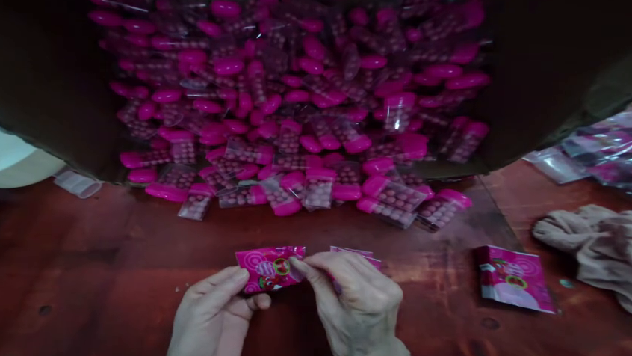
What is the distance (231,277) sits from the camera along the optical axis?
0.203m

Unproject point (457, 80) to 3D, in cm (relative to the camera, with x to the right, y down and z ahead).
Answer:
(17.2, -16.0, 33.7)

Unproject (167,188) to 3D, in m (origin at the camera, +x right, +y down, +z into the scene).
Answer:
(-0.215, 0.020, 0.309)

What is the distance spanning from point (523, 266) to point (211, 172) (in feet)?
1.294

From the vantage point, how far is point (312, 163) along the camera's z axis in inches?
12.80

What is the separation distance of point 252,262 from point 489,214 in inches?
12.01

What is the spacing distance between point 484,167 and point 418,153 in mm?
105

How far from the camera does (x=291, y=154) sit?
0.340 m

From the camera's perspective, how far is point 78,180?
1.040 ft

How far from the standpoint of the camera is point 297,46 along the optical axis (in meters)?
0.345

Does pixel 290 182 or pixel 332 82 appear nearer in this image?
pixel 290 182

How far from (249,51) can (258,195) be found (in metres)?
0.262

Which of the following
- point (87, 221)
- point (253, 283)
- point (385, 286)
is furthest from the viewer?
point (87, 221)

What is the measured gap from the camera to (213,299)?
0.590ft

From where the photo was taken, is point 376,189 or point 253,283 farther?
point 376,189

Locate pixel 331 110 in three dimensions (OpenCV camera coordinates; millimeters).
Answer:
(20, -137, 378)

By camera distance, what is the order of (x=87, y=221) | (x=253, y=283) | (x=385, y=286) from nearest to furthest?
1. (x=385, y=286)
2. (x=253, y=283)
3. (x=87, y=221)

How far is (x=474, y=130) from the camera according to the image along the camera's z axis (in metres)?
0.341

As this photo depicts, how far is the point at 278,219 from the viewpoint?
309mm

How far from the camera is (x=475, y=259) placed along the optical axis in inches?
11.79

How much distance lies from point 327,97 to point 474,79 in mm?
177

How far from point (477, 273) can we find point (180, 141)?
442mm
